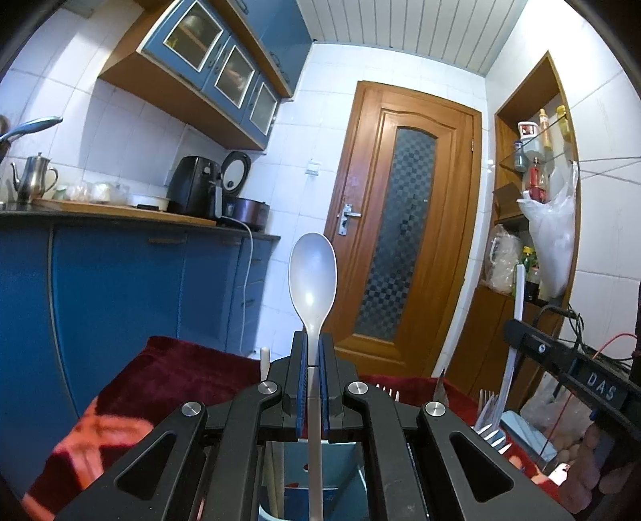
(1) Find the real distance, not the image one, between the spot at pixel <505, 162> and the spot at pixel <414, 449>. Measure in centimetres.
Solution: 155.1 centimetres or so.
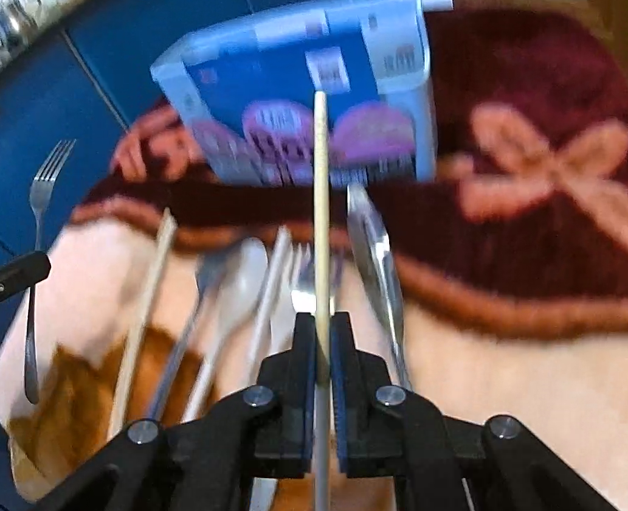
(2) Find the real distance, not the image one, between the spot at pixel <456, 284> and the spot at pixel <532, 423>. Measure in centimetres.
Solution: 8.8 centimetres or so.
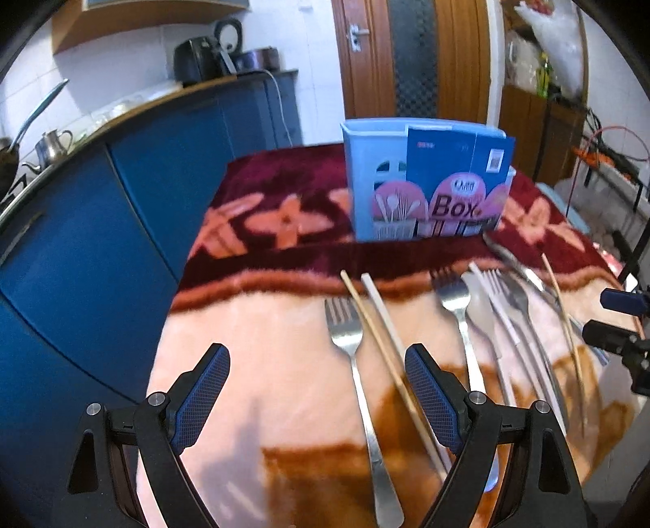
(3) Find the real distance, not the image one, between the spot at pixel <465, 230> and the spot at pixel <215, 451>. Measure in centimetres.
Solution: 30.4 centimetres or so.
